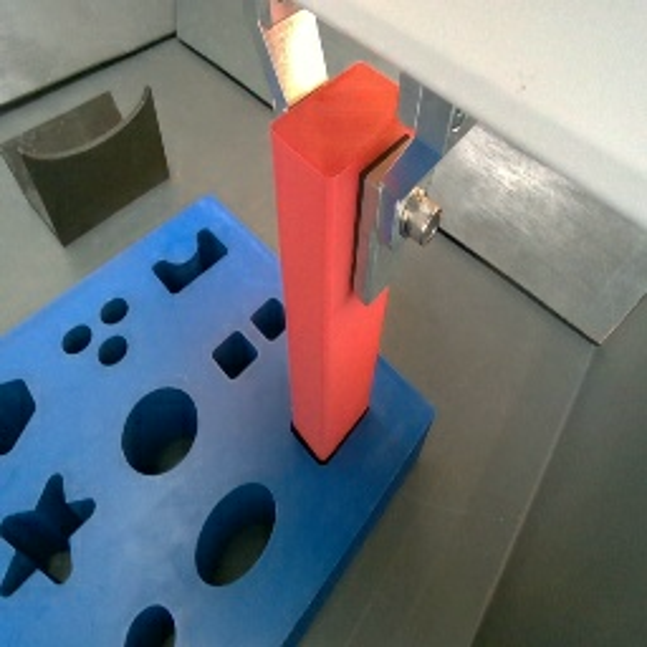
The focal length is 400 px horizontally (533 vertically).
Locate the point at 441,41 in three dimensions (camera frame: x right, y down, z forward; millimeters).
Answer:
(22, -38, 70)

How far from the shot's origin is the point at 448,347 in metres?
0.33

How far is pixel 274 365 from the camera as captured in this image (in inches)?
9.97

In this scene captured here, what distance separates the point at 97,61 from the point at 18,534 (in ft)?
1.64

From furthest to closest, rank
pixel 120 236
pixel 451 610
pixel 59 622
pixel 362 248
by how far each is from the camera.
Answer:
pixel 120 236, pixel 451 610, pixel 59 622, pixel 362 248

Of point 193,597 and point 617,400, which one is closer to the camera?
point 193,597

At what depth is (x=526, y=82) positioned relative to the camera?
6.3cm

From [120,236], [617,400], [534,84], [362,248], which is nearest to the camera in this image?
[534,84]

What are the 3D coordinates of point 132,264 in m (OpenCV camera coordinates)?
(-0.136, -0.035, 0.293)

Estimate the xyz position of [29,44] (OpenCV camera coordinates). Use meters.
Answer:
(-0.353, -0.261, 0.484)

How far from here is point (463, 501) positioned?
0.867 ft

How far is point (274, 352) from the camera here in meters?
0.26

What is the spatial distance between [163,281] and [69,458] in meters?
0.12

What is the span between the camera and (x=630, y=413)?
23.4 cm

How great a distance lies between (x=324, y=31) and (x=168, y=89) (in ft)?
0.70

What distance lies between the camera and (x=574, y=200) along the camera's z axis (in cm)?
34.0

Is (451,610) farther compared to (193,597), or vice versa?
(451,610)

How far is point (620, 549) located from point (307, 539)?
14.6 cm

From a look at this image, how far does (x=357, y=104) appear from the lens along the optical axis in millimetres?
122

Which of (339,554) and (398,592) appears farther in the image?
(398,592)

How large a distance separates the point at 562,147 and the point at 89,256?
1.297 feet

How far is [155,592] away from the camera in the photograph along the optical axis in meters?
0.19

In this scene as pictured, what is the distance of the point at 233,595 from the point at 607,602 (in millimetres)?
166
